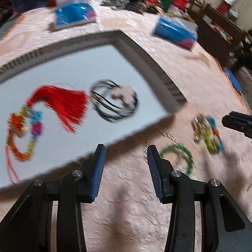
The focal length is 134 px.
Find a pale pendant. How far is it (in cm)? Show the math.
Pixel: (115, 102)
Edges: (93, 106), (135, 90)
Span in pixels = √((135 − 93)² + (106 − 90)²) = 45 px
True span ≈ 7.1 cm
Depth = focal length × true span ÷ span in pixels = 134 × 7.1 ÷ 45 = 21.1 cm
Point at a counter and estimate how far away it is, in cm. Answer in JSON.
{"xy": [203, 79], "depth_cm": 29.0}
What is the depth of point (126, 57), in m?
0.265
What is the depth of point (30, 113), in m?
0.172
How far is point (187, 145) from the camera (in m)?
0.197
